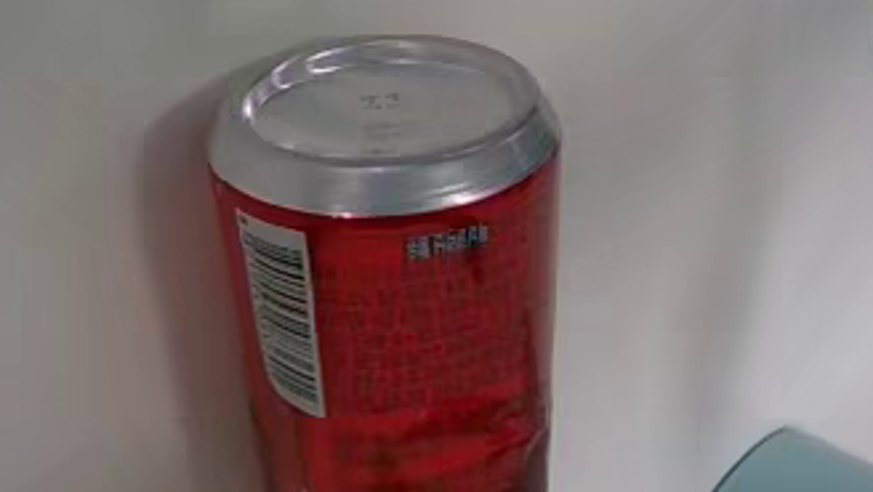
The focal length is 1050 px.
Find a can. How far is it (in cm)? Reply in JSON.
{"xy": [392, 256], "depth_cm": 13.7}
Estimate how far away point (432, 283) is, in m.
0.140
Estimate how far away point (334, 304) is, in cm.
14.2
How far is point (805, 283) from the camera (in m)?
0.388
